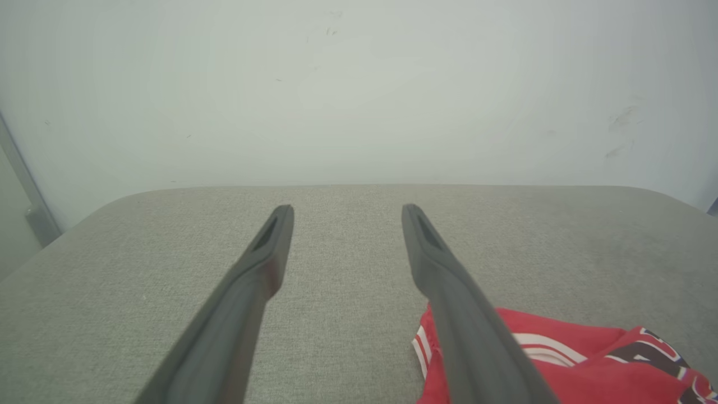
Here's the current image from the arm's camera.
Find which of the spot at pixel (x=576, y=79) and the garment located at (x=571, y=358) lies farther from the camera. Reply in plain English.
The more distant is the spot at pixel (x=576, y=79).
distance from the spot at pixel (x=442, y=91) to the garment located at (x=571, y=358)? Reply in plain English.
Around 525 mm.
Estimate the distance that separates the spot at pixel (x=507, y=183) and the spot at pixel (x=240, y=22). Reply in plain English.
I'd say 711 mm.
